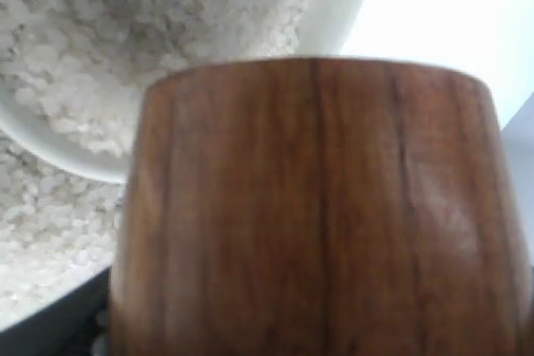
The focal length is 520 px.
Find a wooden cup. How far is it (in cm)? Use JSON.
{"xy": [315, 254], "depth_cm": 7.0}
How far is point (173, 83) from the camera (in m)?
0.082
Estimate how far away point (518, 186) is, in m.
0.621
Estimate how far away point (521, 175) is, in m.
0.626
